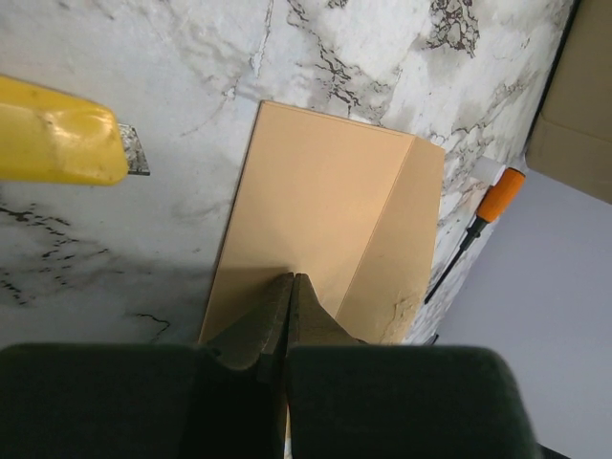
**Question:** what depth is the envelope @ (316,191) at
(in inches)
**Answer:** The depth of the envelope @ (316,191) is 5.4 in.

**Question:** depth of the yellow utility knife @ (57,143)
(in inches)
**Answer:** The distance from the camera to the yellow utility knife @ (57,143) comes out to 2.2 in.

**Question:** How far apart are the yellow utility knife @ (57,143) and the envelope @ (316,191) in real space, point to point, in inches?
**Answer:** distance from the yellow utility knife @ (57,143) to the envelope @ (316,191) is roughly 3.6 in

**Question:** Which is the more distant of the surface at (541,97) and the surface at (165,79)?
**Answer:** From the camera's viewpoint, the farther of the surface at (541,97) and the surface at (165,79) is the surface at (541,97).

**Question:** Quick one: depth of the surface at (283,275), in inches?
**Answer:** The camera sees the surface at (283,275) at a depth of 5.5 in.

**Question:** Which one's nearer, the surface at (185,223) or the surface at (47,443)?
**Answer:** Between the surface at (47,443) and the surface at (185,223), the nearer to the camera turns out to be the surface at (47,443).

